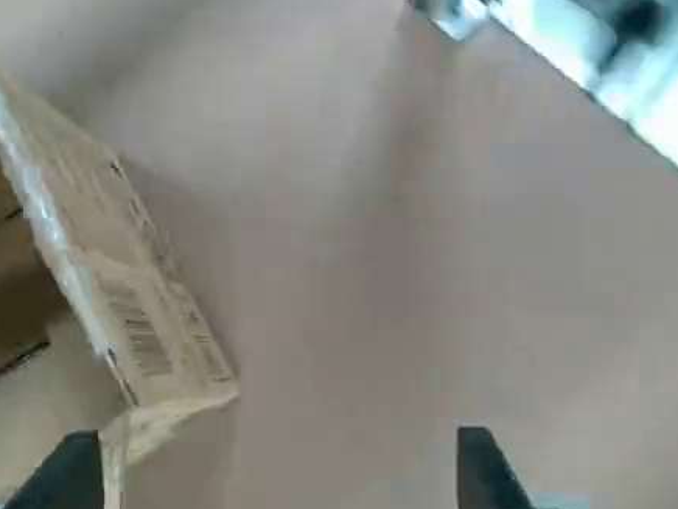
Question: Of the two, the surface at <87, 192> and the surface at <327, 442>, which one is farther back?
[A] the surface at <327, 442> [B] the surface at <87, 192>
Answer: [A] the surface at <327, 442>

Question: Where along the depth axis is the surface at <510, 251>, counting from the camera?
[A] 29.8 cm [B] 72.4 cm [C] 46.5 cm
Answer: [C] 46.5 cm

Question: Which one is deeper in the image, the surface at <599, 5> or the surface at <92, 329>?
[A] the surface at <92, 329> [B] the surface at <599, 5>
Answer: [B] the surface at <599, 5>

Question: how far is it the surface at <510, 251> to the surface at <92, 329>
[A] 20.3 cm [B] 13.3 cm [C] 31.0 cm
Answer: [C] 31.0 cm

